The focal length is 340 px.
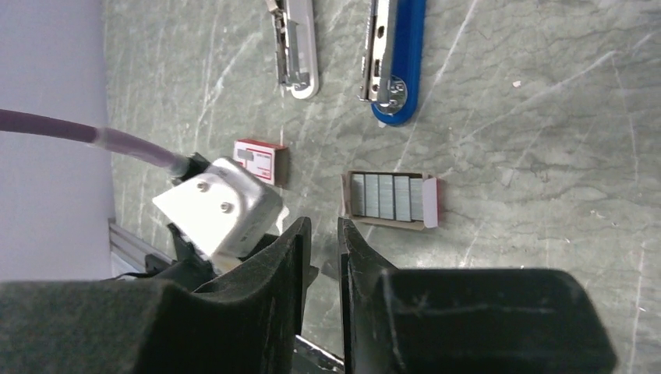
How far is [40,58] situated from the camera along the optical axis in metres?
0.578

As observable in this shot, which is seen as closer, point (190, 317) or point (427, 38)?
point (190, 317)

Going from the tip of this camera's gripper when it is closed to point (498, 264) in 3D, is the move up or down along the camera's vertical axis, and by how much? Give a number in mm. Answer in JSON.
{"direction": "down", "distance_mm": 34}

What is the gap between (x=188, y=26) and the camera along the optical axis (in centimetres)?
43.5

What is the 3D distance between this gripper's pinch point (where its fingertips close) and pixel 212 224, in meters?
0.060

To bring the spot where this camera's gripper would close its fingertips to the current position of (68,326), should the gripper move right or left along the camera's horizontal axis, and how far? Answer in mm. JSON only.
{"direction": "left", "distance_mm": 20}

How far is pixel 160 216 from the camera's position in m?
0.551

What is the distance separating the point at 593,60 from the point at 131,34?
0.627 m

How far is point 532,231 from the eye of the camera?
20.9 centimetres

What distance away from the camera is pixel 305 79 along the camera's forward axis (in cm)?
29.7

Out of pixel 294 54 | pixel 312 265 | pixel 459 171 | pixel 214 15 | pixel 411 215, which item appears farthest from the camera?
pixel 214 15

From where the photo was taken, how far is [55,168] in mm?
615

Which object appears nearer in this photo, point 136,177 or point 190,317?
point 190,317

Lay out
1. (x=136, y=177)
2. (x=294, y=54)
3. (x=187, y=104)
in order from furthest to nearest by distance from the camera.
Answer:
(x=136, y=177)
(x=187, y=104)
(x=294, y=54)

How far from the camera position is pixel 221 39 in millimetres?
392

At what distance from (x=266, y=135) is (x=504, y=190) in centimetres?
23.9

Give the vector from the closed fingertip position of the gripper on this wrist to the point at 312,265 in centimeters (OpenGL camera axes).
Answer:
(-1.9, -6.1, -18.7)

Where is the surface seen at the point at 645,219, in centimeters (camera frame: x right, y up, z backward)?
(16.2, -1.8, -17.5)

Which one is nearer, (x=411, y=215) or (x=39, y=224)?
(x=411, y=215)

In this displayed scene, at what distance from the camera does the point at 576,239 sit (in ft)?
0.639

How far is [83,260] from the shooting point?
67.7 centimetres

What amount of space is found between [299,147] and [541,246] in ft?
0.711

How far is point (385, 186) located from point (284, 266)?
0.590ft

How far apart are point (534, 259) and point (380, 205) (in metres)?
0.111

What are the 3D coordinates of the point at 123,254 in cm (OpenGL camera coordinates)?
(-42.9, -13.9, -67.5)

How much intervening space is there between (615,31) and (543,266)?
0.443 ft

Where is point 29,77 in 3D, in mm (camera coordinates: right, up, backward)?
(-524, 184, -570)
